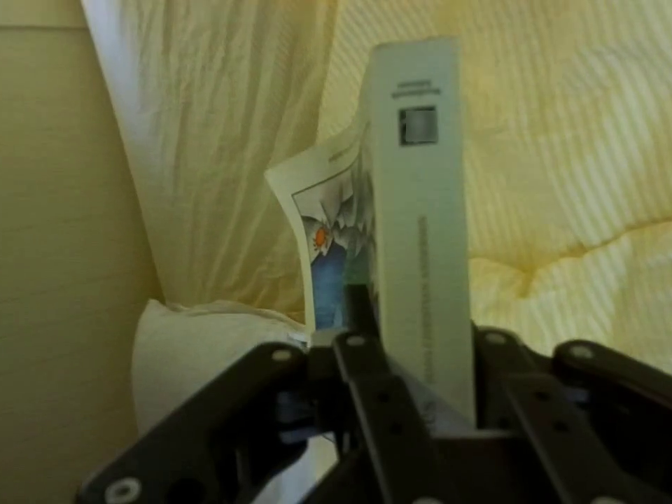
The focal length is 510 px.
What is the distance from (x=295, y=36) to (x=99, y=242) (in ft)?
3.110

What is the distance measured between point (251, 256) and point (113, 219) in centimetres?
67.9

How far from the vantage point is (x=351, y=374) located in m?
0.110

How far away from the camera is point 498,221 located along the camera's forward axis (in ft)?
1.271

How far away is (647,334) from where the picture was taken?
29.2 cm

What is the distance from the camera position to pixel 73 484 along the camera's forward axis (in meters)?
1.218

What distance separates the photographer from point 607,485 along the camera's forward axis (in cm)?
7.5

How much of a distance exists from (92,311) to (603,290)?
1.259 metres

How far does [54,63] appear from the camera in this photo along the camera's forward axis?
1.352 metres

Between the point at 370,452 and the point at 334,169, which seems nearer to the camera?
the point at 370,452

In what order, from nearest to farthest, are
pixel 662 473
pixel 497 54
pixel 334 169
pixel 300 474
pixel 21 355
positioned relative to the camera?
pixel 662 473
pixel 334 169
pixel 497 54
pixel 300 474
pixel 21 355

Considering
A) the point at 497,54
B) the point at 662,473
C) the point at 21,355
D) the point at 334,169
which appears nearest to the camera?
the point at 662,473

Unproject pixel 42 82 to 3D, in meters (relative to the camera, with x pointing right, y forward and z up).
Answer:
(-0.780, 1.329, 0.450)

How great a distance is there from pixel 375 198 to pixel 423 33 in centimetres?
34.0

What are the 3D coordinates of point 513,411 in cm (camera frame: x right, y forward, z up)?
(3.3, 9.7, -3.0)

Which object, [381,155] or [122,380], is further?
[122,380]

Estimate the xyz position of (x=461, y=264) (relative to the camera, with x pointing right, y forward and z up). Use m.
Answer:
(0.029, 0.121, -0.003)

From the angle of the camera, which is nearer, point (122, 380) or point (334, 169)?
point (334, 169)

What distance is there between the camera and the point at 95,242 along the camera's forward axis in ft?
4.328

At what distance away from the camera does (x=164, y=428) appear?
94 mm

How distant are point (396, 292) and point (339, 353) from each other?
0.065ft

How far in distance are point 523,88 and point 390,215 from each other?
27.2 cm

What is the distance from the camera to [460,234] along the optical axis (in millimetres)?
121
